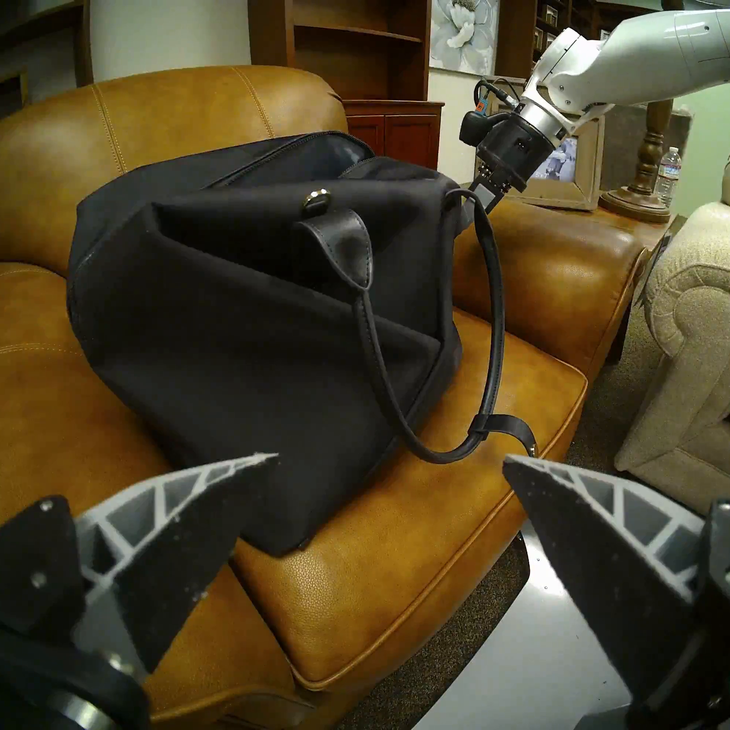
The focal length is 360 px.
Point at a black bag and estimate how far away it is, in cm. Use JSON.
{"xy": [221, 272], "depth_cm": 19.6}
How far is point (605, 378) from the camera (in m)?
1.220
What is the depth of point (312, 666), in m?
0.251
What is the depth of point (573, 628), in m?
0.574
